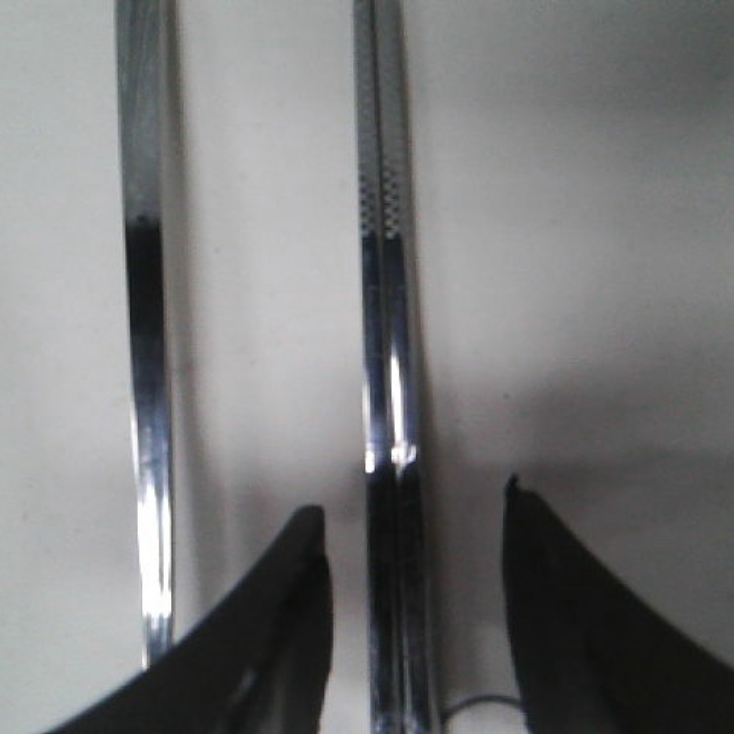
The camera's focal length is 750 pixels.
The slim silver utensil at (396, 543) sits 0.7 in from the gripper's fingertips.
